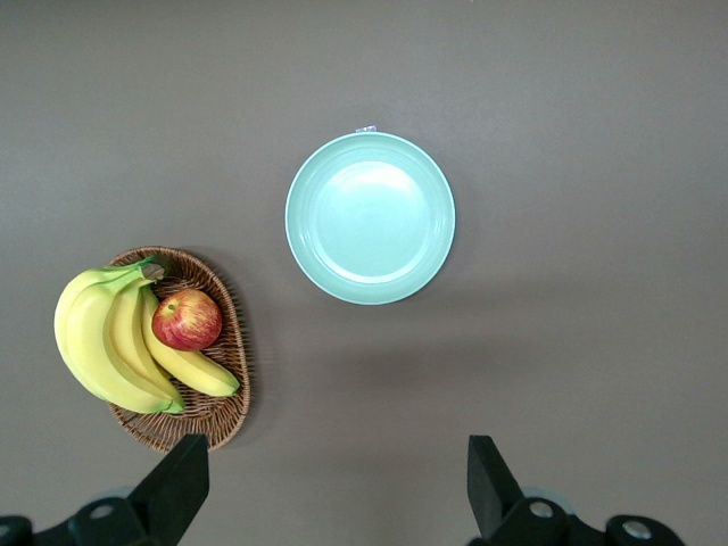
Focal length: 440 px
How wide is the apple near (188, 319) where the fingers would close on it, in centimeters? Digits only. 7.3
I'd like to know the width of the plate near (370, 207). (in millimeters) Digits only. 195
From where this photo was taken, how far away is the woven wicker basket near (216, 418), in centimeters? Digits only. 58.1
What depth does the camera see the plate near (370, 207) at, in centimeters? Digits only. 52.5
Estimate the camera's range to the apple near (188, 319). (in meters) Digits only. 0.505
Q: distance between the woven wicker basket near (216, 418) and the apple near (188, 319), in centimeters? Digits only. 15.8
